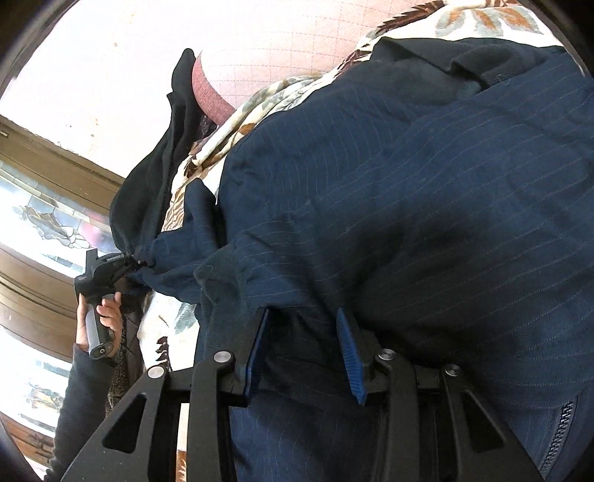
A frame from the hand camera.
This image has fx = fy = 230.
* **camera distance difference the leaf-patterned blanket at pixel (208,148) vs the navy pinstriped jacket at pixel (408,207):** 241 millimeters.
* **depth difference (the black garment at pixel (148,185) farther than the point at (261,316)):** 345 millimeters.
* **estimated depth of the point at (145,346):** 283 millimeters.
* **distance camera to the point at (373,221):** 109 millimeters.
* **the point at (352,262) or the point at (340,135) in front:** The point at (352,262).
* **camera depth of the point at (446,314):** 79 millimeters.
